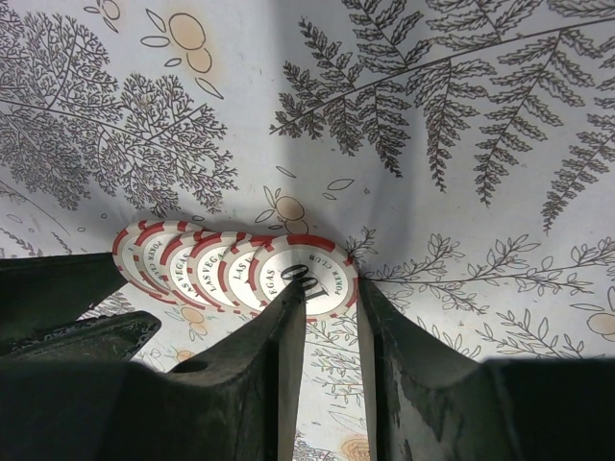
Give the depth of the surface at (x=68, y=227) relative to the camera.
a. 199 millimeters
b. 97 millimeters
a
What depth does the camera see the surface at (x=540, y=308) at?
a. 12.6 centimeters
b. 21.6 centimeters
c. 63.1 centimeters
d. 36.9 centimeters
a
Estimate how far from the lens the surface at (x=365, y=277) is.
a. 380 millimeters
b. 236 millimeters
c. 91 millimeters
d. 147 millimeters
d
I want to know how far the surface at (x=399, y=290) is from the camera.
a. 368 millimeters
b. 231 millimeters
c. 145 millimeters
c
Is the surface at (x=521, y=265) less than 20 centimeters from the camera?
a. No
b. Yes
b
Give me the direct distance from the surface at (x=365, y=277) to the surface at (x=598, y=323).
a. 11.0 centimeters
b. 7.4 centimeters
b
